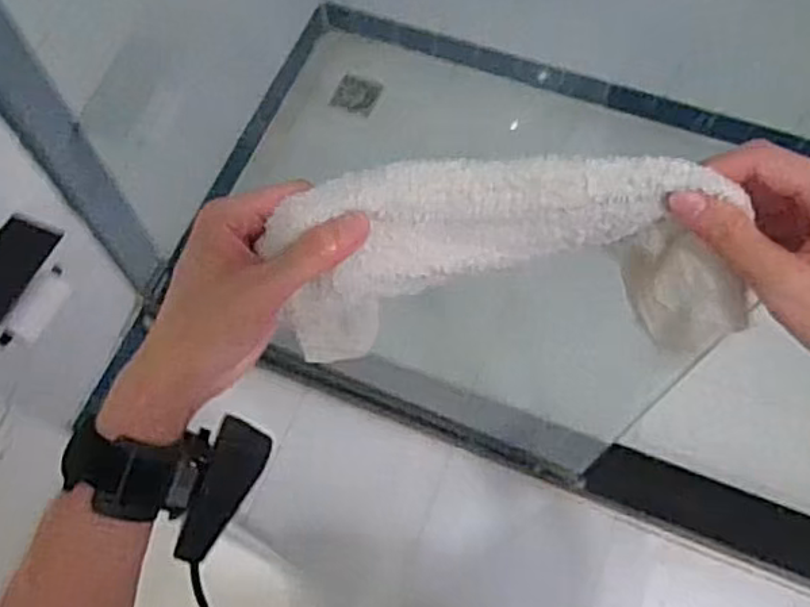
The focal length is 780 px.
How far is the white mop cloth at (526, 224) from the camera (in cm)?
39.1
